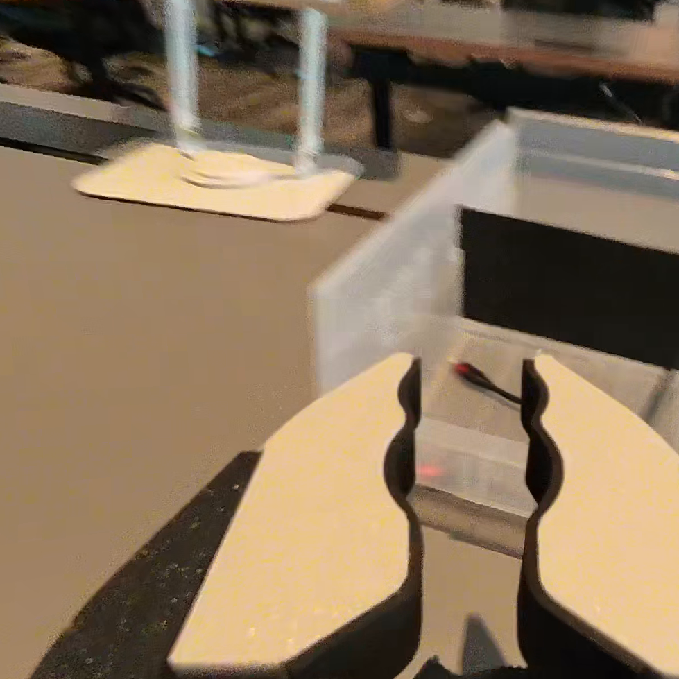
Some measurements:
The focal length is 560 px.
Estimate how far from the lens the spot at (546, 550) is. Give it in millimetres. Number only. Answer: 71
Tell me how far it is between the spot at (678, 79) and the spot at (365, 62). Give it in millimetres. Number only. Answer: 913
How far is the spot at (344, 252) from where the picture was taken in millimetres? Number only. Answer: 466
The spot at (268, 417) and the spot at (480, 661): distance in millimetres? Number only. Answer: 168
